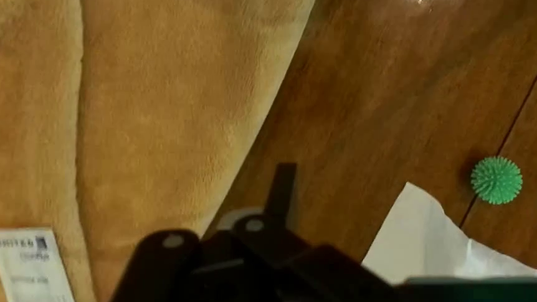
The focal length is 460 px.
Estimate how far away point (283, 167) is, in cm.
14.8
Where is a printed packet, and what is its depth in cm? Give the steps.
Location: (31, 279)
Edges: (3, 290), (65, 271)
Size in pixels = sqrt((65 - 3)**2 + (290 - 271)**2) = 65 px
Real size ~ 4.7 cm
Distance from the camera = focal length * real size / size in pixels = 460 * 4.7 / 65 = 33.3 cm
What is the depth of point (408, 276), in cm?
37.9
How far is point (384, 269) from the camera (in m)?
0.377
